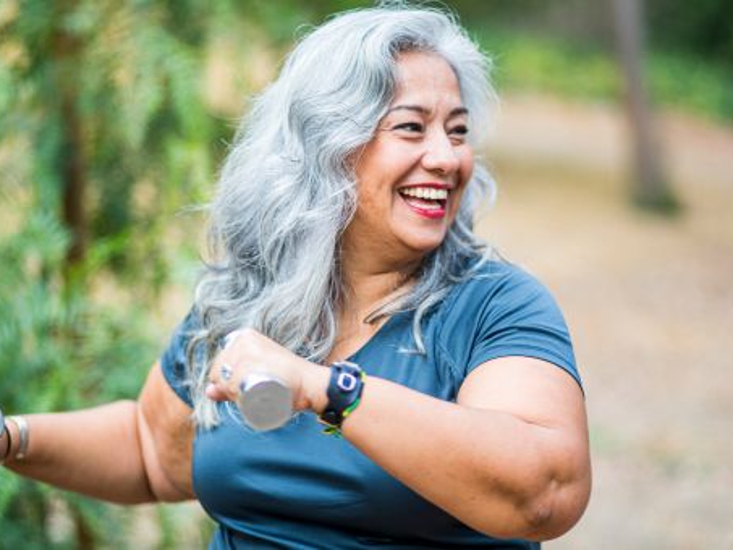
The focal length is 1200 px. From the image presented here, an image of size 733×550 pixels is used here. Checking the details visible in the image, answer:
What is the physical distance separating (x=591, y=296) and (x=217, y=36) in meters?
8.18

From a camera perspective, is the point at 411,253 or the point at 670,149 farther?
the point at 670,149

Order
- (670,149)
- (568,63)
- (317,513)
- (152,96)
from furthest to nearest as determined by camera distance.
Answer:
(568,63) > (670,149) > (152,96) > (317,513)

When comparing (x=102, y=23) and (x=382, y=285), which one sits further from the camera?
(x=102, y=23)

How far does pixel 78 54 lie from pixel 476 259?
185cm

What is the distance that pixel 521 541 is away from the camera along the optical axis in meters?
2.00

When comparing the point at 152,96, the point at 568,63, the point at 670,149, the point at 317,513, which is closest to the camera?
the point at 317,513

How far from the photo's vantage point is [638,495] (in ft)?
22.4

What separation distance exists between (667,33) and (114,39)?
21.0 m

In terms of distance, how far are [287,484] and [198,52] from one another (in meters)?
1.94

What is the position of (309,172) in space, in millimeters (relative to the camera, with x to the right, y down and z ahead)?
(-98, -178, 2089)

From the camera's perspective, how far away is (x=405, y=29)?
206cm

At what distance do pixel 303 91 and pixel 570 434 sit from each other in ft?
2.51

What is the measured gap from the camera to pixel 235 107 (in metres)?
3.89

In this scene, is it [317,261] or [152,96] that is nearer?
[317,261]

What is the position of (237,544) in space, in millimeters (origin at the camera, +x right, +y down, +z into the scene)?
(-228, 474, 2115)

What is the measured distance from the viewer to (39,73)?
139 inches

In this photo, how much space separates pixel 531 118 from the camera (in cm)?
1959

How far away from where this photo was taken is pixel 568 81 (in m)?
21.3

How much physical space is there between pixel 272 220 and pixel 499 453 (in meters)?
0.66

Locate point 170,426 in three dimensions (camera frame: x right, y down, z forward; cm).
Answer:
(-38, 29, 232)

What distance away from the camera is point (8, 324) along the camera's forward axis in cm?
335

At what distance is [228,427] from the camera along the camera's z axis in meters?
2.09
